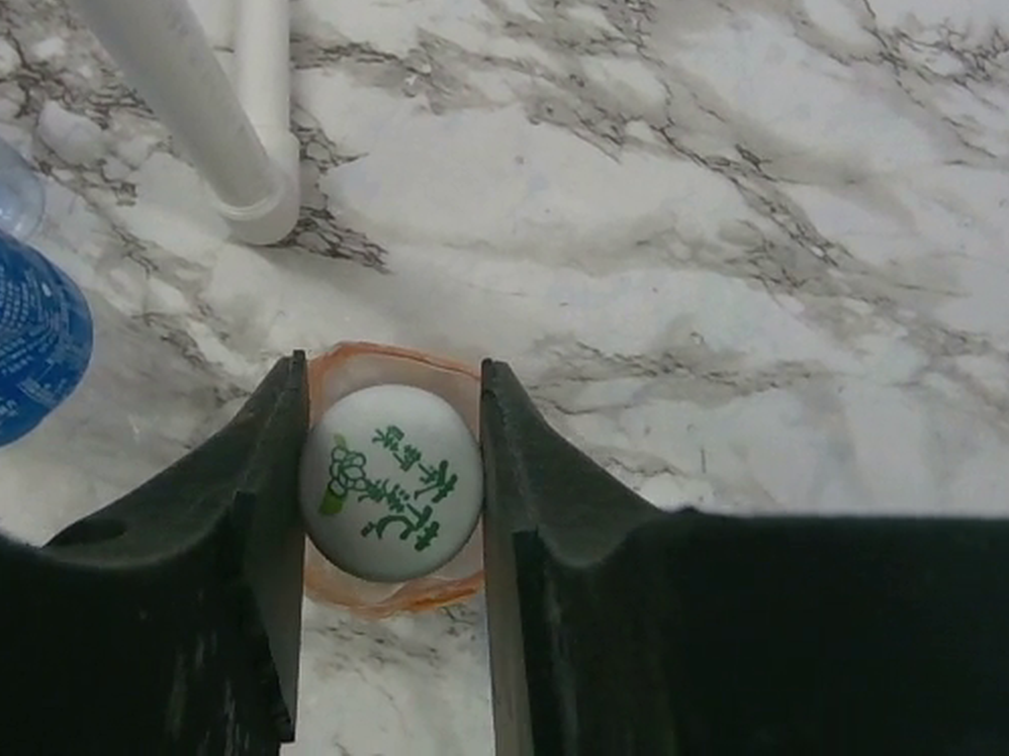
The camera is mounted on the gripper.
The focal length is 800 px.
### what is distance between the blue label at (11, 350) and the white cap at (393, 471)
14.5 cm

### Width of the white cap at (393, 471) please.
2.8 cm

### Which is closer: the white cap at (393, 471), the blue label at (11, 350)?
the white cap

